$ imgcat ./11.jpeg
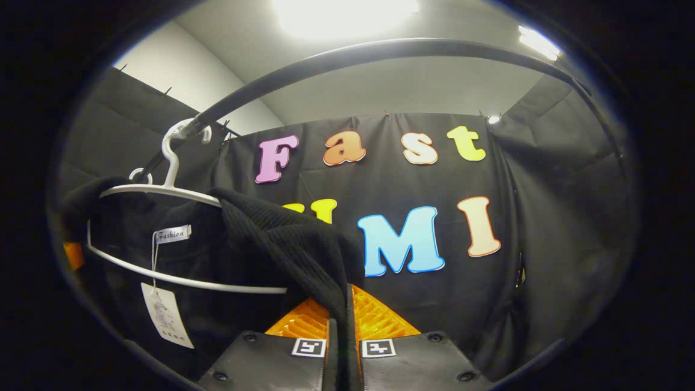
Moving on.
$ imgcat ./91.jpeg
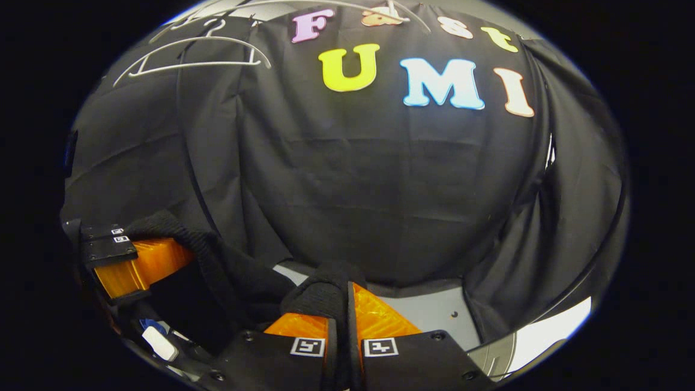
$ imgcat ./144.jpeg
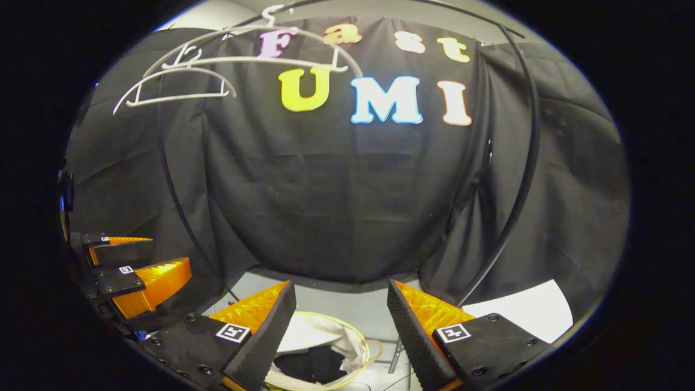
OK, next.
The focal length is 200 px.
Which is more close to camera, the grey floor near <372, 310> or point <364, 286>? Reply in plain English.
The grey floor near <372, 310>.
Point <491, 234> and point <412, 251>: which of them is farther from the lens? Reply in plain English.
It would be point <412, 251>.
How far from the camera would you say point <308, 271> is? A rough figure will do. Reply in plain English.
Roughly 120 centimetres.
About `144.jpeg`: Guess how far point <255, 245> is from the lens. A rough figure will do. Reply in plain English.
Its depth is about 116 centimetres.
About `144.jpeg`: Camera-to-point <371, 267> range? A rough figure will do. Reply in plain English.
That's 117 centimetres.
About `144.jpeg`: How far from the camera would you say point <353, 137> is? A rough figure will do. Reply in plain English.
I'd estimate 92 centimetres.
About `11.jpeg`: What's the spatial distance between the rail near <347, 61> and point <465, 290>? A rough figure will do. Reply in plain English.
It comes to 89 centimetres.
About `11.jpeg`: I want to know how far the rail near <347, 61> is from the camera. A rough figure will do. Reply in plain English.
10 centimetres, roughly.
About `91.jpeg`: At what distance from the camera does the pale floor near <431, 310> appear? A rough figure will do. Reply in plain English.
That's 85 centimetres.
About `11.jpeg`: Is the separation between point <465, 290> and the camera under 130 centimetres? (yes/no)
Yes.
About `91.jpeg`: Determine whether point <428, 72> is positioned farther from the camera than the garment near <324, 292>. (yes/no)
Yes.
